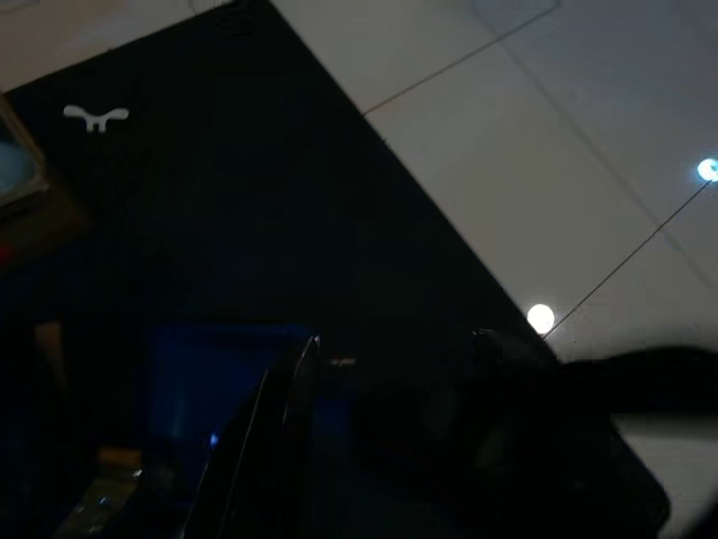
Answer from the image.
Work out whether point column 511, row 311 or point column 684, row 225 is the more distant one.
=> Point column 684, row 225
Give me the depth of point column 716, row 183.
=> 115.5cm
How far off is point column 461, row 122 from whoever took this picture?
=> 107.7cm
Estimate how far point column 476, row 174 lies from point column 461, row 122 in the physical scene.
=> 14.2cm
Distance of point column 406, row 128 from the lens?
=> 103.6cm
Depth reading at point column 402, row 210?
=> 95.0cm
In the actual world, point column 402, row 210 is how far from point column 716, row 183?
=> 85.2cm
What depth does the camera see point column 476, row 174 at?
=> 103.0cm
